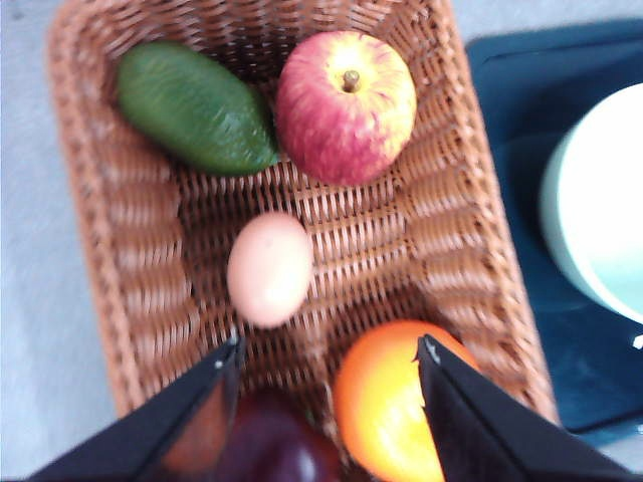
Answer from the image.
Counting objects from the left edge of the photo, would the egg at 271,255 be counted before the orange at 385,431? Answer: Yes
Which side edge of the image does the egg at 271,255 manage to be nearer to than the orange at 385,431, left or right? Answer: Left
